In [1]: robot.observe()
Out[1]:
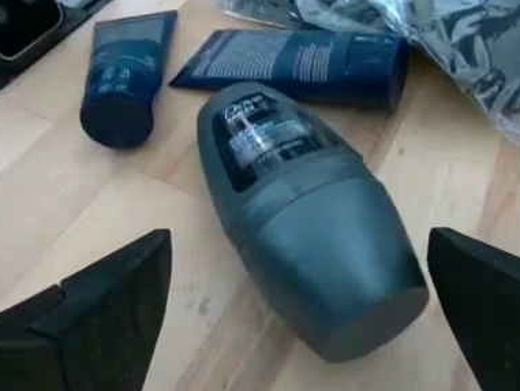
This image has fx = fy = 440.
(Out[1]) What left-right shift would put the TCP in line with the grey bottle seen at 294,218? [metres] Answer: 0.001 left
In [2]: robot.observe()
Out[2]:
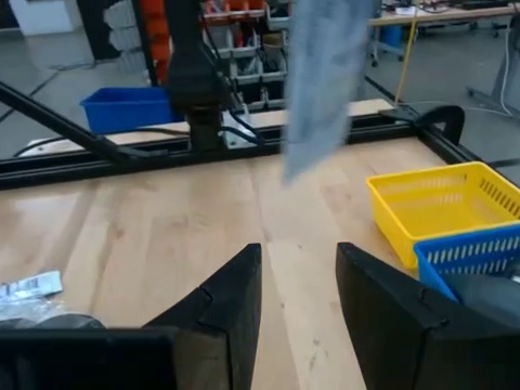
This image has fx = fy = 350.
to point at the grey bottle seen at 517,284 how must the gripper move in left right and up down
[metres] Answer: 0.168 right, then 0.088 down
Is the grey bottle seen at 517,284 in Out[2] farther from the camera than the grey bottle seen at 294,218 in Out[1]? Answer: yep
